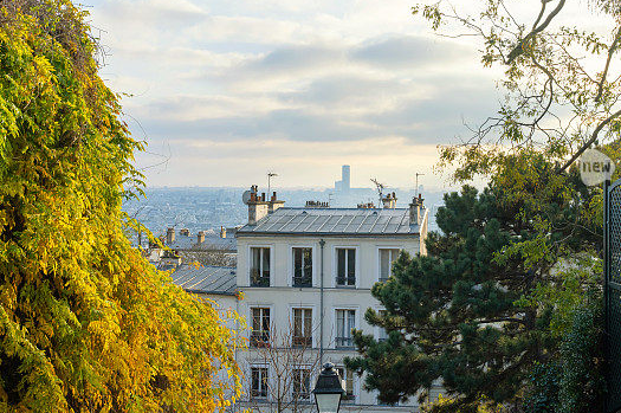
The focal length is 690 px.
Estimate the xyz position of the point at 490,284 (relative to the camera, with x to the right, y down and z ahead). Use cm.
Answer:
(413, 179, 1572)

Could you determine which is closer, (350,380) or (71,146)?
(71,146)

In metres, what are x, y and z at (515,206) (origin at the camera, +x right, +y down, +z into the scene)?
(4.86, 0.01, 16.11)

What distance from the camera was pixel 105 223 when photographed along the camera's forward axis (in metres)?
5.43

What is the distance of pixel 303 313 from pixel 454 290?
11.8 meters

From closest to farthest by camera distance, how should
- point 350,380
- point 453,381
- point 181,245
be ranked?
point 453,381 → point 350,380 → point 181,245

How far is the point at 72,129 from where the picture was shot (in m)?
4.93

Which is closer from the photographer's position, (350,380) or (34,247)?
(34,247)

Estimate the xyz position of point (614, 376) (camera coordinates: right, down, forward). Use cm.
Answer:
(336, 188, 750)

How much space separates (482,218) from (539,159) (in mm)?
7840

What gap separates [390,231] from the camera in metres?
26.5

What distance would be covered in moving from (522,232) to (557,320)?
7.47 metres

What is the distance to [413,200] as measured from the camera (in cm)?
2685

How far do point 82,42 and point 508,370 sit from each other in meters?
12.7

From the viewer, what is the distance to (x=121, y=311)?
5.44 metres

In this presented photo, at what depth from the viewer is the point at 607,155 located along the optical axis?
31.0 feet

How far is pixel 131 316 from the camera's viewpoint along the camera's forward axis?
217 inches

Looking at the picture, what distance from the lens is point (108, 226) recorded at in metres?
5.46

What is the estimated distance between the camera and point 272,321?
27135mm

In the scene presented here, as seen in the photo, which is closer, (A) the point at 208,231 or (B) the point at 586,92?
(B) the point at 586,92

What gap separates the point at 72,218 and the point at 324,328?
73.6 ft

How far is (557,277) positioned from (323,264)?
12846 mm

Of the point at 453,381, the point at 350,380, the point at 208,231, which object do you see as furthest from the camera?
the point at 208,231
